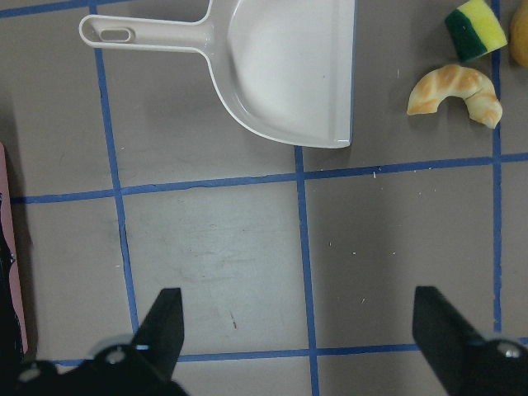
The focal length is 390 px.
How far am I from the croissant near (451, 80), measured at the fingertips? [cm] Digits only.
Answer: 37.4
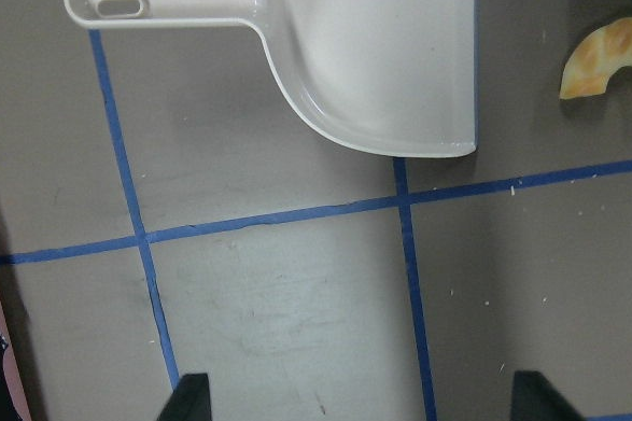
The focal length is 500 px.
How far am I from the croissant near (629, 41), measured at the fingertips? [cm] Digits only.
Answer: 36.0
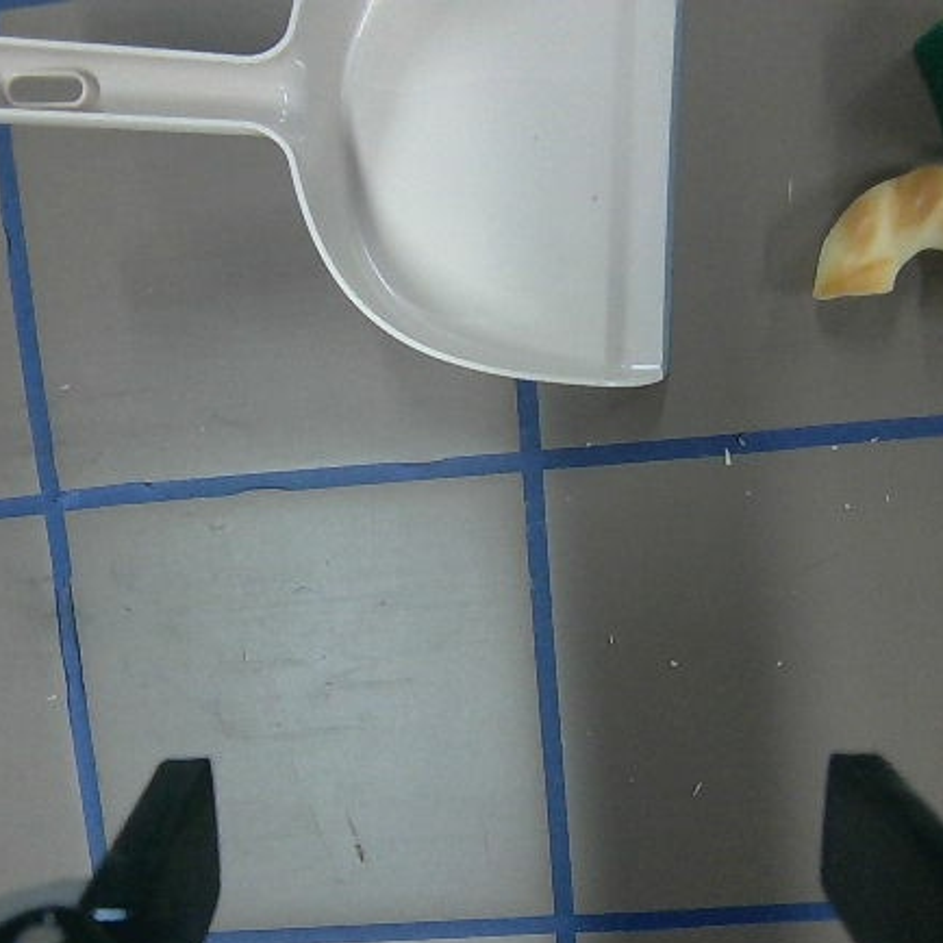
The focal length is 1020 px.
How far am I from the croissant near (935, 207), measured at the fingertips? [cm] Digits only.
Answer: 37.6
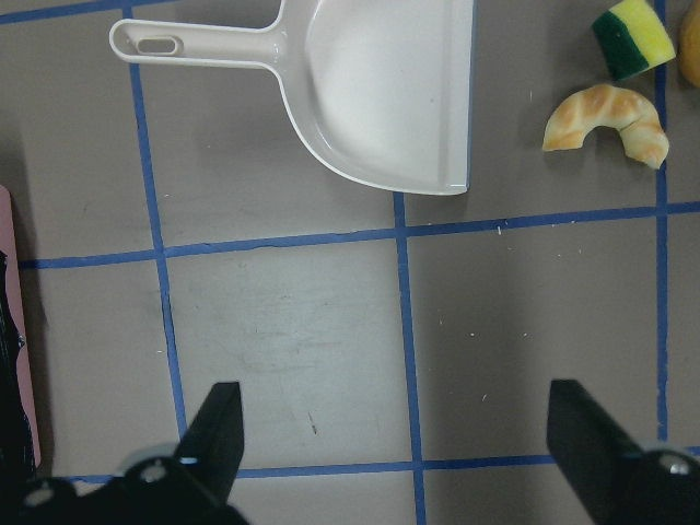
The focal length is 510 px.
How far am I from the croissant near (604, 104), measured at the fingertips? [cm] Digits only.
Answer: 37.7
